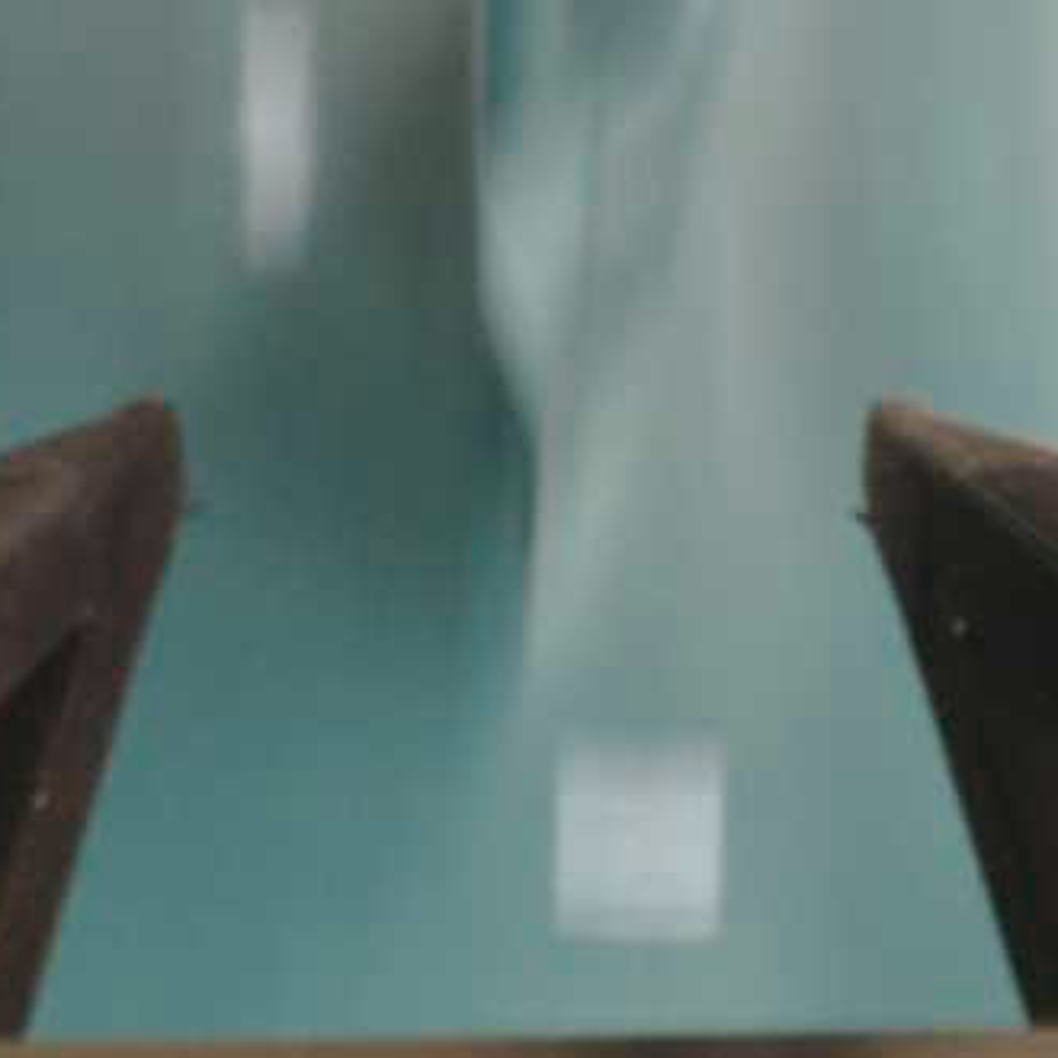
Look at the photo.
the white square at (642, 844) camera range - 0.222 metres
the white square at (642, 844) measured width - 0.019 metres
the blurred bag at (626, 72) camera distance - 0.263 metres
